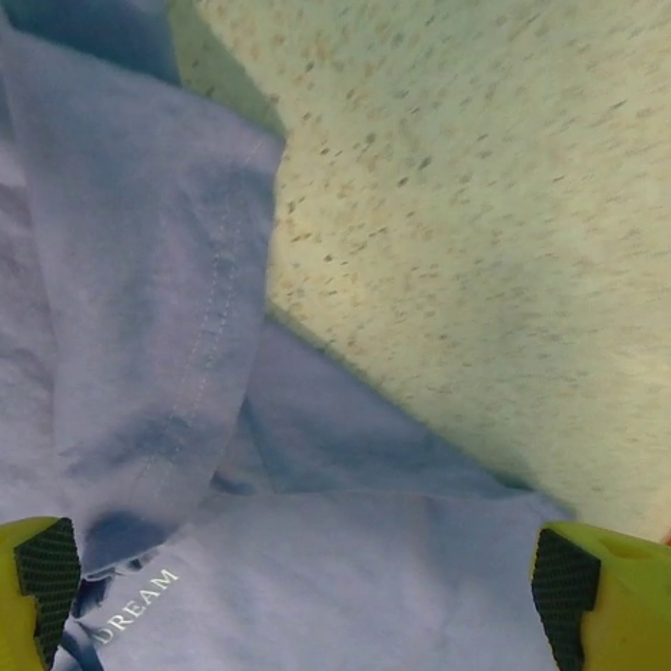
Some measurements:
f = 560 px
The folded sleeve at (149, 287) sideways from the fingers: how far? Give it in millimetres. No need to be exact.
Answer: 47 mm to the left
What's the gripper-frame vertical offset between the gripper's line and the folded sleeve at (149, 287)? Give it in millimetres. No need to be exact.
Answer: 10 mm up
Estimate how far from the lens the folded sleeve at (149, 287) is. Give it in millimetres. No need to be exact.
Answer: 173 mm
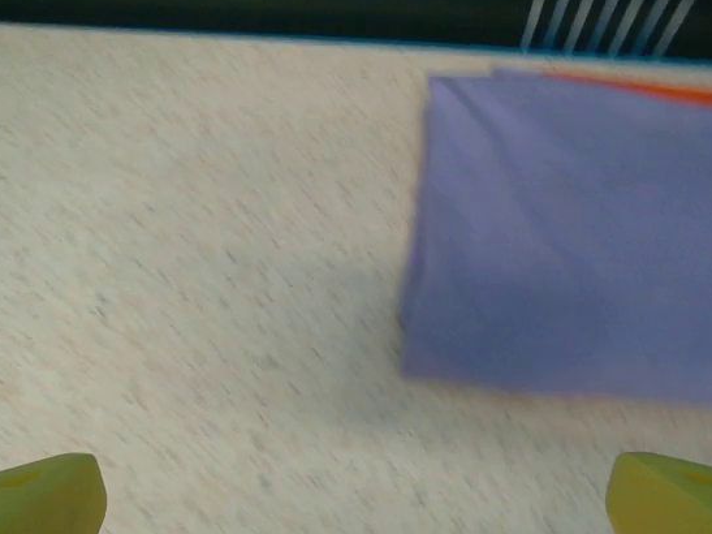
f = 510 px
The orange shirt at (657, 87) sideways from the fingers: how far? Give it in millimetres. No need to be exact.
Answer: 213 mm to the right
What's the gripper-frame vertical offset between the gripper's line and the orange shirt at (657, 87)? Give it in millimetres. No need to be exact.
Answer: 43 mm up
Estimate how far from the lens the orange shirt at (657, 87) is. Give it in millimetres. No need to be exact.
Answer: 350 mm
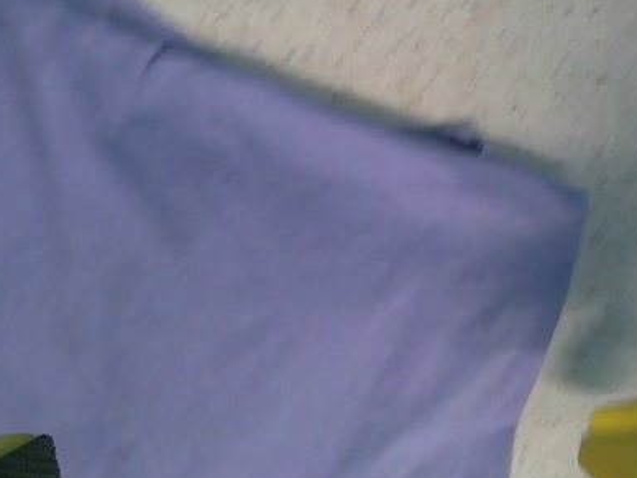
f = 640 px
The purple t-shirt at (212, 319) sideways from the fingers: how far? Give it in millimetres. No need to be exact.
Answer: 65 mm to the left
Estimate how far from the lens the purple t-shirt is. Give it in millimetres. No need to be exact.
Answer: 266 mm
